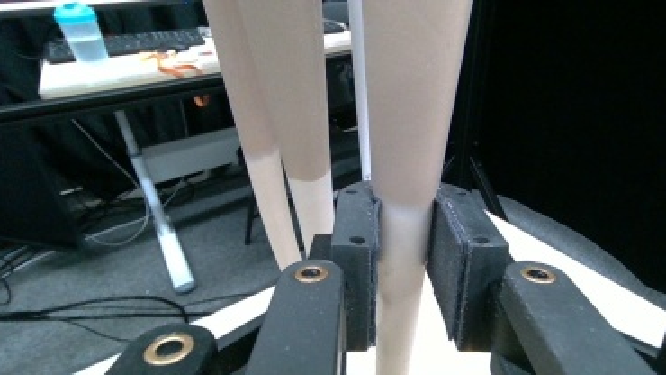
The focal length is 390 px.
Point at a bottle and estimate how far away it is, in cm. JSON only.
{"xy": [74, 29], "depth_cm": 101.4}
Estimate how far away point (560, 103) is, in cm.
127.8
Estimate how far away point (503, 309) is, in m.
0.077
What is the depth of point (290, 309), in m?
0.065
